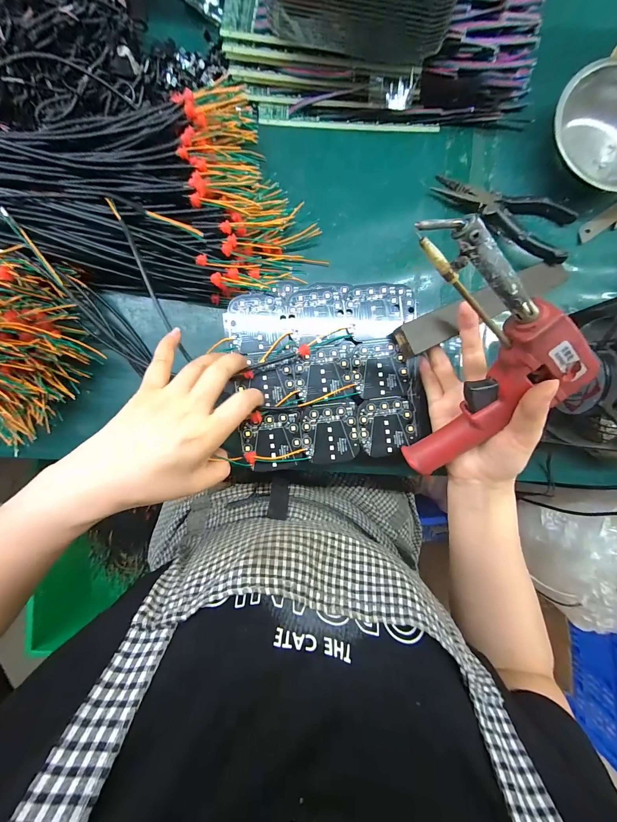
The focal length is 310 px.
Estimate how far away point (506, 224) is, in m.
0.31
